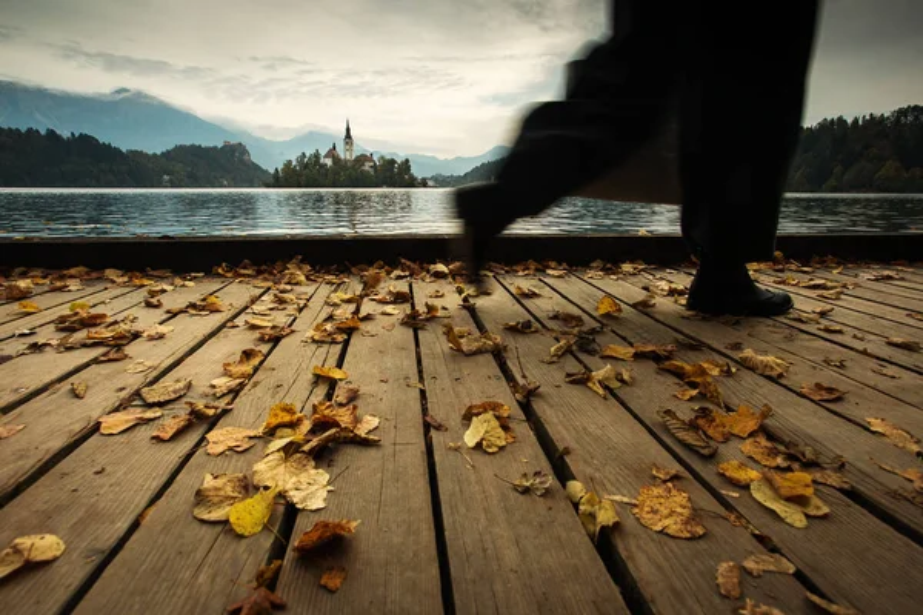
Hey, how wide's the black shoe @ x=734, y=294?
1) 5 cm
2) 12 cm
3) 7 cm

2

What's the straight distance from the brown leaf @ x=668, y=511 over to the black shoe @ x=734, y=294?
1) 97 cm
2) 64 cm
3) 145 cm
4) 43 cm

1

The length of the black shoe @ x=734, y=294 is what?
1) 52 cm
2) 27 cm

2

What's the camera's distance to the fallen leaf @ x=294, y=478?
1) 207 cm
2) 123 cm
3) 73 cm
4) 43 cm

3

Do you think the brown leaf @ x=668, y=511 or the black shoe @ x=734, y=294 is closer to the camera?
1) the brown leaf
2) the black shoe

1

